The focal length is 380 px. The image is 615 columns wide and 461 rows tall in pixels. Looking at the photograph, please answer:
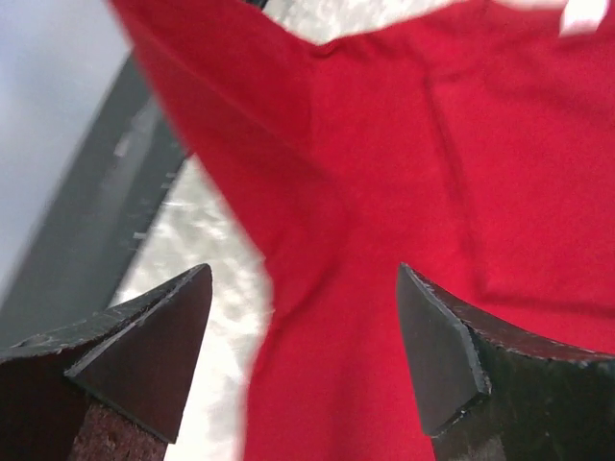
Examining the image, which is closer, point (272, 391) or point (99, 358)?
point (99, 358)

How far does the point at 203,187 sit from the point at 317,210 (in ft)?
0.369

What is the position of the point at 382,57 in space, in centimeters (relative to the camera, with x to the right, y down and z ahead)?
(5.9, -14.9, 32.7)

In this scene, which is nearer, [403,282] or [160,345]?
[160,345]

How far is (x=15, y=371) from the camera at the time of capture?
0.054 m

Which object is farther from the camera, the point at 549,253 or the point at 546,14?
the point at 546,14

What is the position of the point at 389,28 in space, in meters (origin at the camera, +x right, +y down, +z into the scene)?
(0.066, -0.177, 0.331)

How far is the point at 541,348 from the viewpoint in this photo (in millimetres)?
70

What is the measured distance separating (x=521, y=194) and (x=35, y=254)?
1.440 feet

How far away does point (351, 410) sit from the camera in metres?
0.272

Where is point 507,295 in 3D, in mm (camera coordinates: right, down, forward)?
(134, 46, 262)

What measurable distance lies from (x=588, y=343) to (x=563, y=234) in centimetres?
7.3

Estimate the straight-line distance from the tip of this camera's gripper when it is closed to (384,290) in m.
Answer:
0.150

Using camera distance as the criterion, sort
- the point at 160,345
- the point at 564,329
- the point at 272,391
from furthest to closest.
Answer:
the point at 272,391 > the point at 564,329 > the point at 160,345

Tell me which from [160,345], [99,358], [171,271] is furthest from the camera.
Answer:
[171,271]

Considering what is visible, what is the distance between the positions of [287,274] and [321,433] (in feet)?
0.393

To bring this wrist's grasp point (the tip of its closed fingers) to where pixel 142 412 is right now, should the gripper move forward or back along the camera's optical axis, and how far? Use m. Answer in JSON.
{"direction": "back", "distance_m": 0.057}

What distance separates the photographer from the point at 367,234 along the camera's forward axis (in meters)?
0.297

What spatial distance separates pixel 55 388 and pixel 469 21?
1.195 feet

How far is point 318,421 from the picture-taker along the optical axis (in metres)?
0.275

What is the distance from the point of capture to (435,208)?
0.289m

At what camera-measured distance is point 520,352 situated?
2.53 inches

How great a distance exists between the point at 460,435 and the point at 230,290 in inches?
10.05

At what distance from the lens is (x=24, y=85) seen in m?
0.426

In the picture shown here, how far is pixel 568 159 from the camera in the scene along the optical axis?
0.272 m

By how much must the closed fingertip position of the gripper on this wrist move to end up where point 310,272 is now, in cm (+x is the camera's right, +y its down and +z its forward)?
(0.2, 1.6, 15.2)

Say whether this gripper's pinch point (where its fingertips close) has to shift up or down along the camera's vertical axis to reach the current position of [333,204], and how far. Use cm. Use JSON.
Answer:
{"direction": "up", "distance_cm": 3.9}
